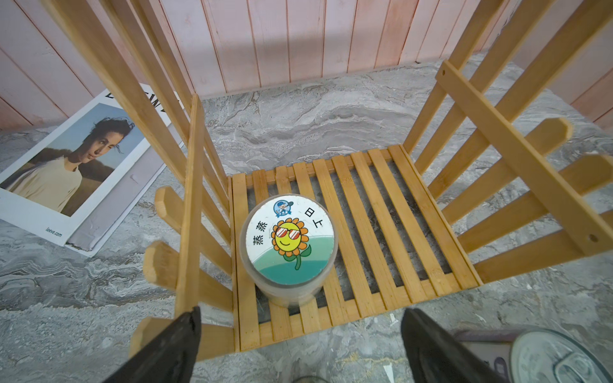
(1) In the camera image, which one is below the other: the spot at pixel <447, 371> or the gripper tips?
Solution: the spot at pixel <447, 371>
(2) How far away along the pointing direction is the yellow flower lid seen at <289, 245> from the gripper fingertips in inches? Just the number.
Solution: 3.0
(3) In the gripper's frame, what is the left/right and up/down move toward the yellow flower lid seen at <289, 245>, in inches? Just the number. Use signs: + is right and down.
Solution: -0.4, 1.0
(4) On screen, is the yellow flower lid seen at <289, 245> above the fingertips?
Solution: yes
